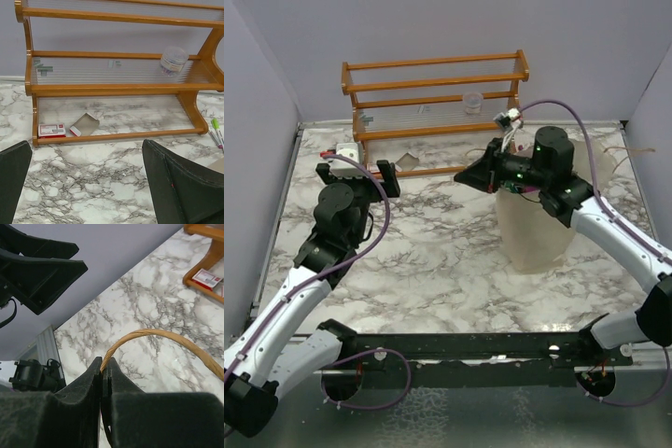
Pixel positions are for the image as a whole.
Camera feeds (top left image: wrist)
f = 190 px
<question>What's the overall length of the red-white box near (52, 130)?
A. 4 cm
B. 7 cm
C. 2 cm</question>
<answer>B.</answer>
